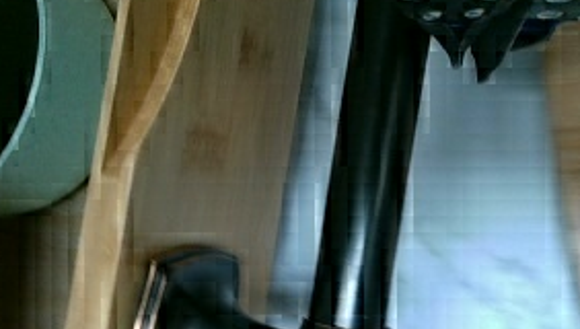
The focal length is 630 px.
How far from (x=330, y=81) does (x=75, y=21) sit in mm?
98

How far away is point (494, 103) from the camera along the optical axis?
0.234 metres

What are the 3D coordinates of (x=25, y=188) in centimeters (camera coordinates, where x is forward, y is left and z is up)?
(25.1, 9.9, -0.9)

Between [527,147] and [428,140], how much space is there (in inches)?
1.46

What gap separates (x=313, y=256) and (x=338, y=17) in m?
0.099

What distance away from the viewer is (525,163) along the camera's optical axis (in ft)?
0.743

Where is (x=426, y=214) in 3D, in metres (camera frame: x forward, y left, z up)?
(0.240, -0.052, -0.019)

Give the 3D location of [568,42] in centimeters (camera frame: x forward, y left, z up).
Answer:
(22.3, -10.1, 4.4)

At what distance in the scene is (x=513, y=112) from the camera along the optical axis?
23.1cm

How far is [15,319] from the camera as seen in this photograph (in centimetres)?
28.3

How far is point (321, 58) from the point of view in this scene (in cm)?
26.4

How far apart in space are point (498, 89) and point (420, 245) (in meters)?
0.066

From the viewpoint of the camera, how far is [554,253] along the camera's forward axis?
219 millimetres

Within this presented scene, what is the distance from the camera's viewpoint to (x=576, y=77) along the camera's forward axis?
0.724ft

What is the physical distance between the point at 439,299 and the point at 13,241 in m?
0.182

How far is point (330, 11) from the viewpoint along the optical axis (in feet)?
0.863

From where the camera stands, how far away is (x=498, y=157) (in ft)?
0.759
